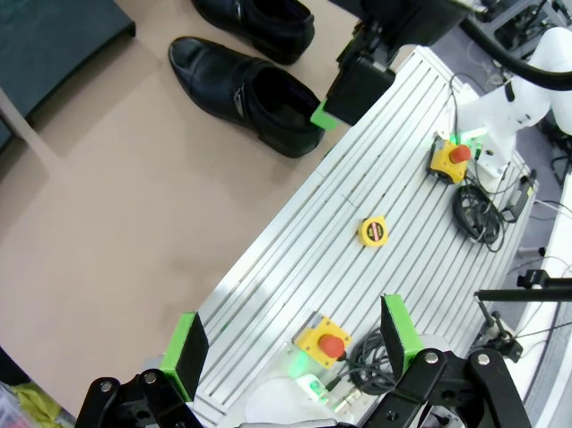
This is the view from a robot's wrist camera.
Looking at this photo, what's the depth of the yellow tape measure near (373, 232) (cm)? Maybe 63.7 centimetres.
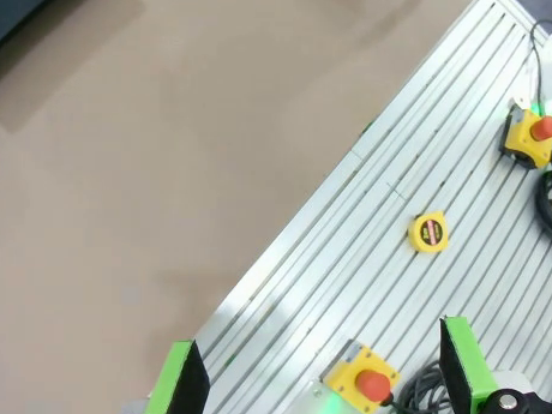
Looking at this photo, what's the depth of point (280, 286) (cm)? Maybe 59.5 centimetres.
